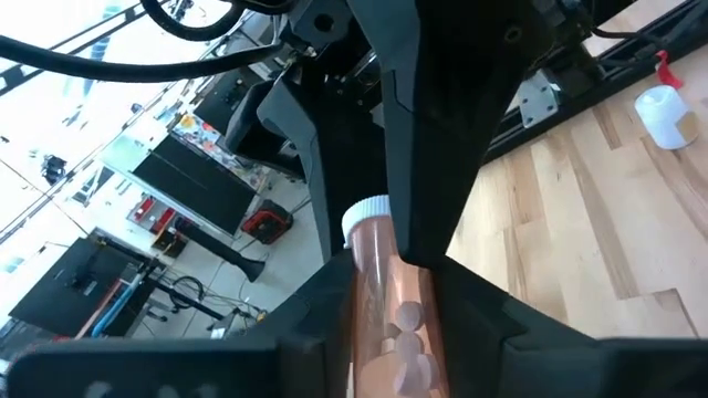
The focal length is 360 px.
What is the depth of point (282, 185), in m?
4.865
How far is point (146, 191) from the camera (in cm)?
432.6
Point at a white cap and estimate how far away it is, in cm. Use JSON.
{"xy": [372, 206], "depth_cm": 9.6}
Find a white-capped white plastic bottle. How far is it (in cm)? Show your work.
Position in the image: (669, 119)
Edges: (649, 90), (686, 145)
Span in pixels = sqrt((686 - 649)^2 + (145 - 90)^2) = 66 px
Real span: about 6.6 cm
Depth = focal length * real span / span in pixels = 360 * 6.6 / 66 = 36.0 cm
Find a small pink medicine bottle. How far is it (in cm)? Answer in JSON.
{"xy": [396, 341], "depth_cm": 7.9}
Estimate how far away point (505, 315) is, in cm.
6.6
